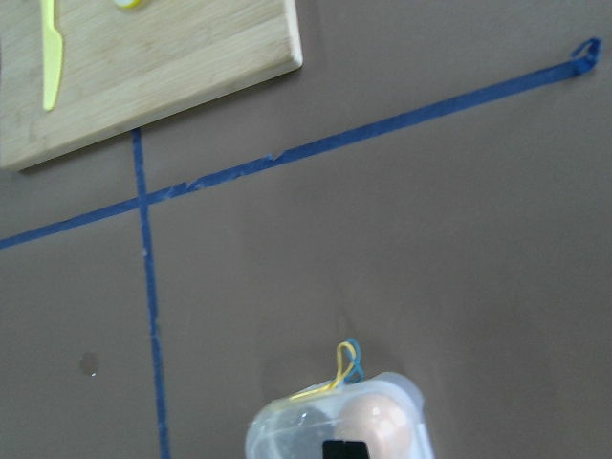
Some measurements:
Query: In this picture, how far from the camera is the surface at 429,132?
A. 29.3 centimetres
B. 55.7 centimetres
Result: A
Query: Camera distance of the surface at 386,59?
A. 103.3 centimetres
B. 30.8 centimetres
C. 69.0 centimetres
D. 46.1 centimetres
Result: B
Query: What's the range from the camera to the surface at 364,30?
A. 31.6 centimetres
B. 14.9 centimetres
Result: A
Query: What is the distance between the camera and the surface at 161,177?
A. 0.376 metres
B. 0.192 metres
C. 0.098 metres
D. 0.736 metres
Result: A
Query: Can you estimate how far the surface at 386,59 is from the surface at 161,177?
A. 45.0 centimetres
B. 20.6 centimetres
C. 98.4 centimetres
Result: B
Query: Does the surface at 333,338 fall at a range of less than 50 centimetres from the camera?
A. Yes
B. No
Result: A
